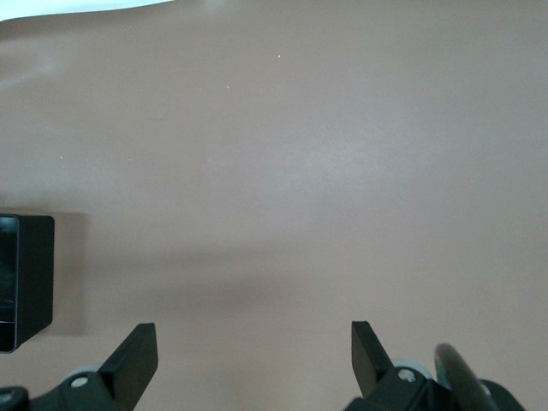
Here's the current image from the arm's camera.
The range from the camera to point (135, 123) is 65.3 cm.
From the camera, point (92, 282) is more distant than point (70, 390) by 56.1 cm.
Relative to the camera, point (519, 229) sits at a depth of 63.0 cm.
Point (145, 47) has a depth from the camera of 64.8 cm.
